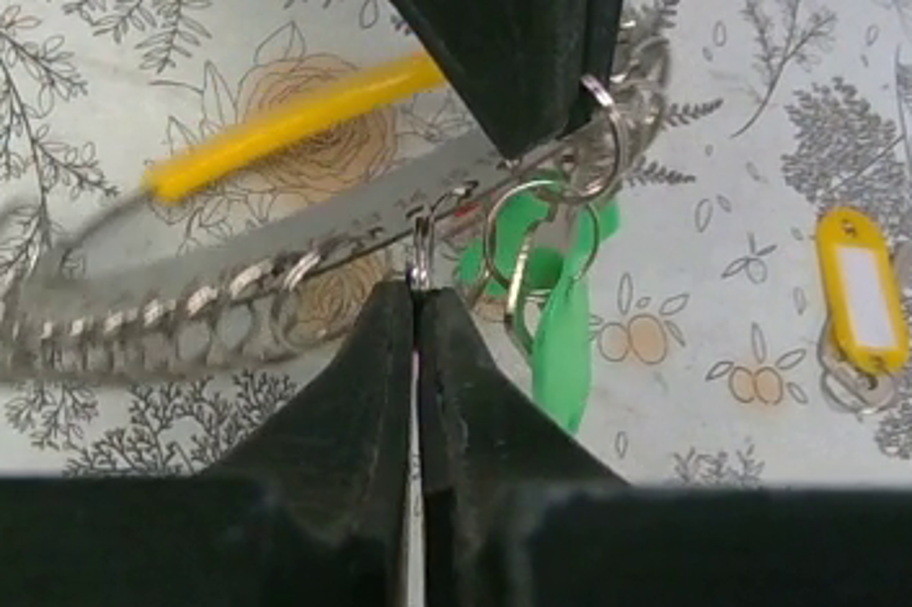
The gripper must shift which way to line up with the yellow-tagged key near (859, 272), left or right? Right, that's it.
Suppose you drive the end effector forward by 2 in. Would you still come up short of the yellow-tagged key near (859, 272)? yes
